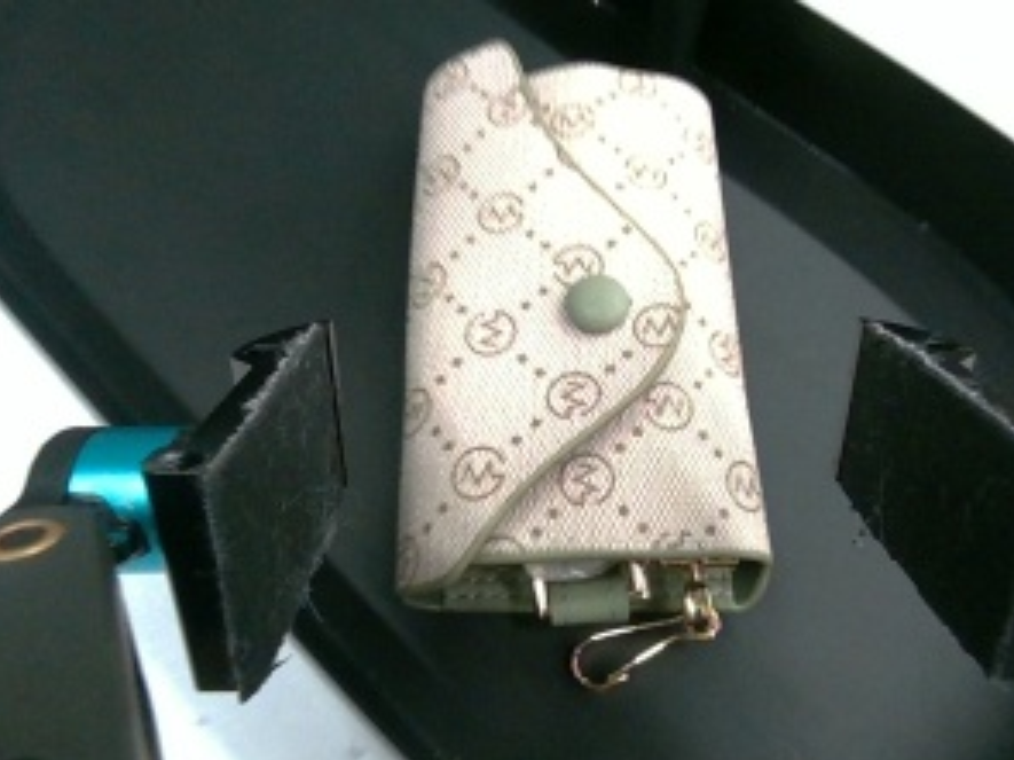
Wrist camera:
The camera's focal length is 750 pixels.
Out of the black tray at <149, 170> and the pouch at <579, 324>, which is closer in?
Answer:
I'd say the pouch.
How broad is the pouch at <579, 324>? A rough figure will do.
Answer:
Somewhere near 6 cm.
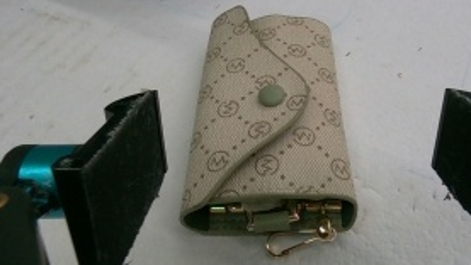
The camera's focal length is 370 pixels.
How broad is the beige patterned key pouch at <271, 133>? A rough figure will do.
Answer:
Somewhere near 6 cm.
